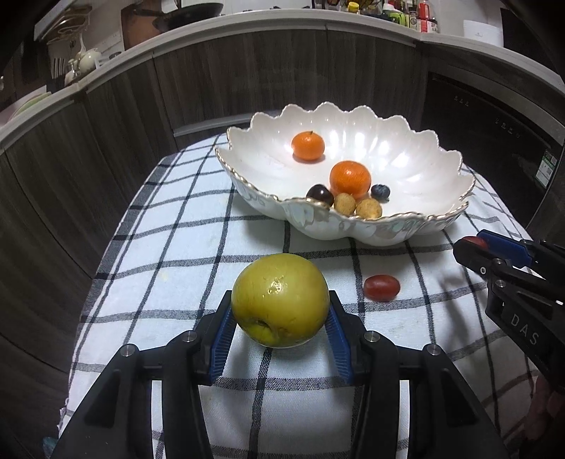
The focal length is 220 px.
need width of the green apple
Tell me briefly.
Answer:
About 0.044 m, judging by the image.
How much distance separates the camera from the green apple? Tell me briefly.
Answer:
Maybe 0.086 m.
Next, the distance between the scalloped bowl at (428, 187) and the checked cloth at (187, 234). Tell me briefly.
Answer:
My estimate is 0.283 m.
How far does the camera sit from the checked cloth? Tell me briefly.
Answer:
About 0.212 m from the camera.
